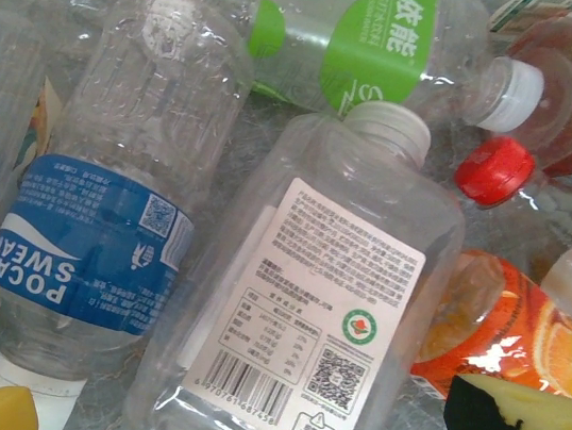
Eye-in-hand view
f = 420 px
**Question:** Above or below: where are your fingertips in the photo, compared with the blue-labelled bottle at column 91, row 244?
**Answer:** Below.

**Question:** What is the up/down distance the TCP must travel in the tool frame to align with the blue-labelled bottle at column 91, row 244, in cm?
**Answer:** Up by 1.5 cm.

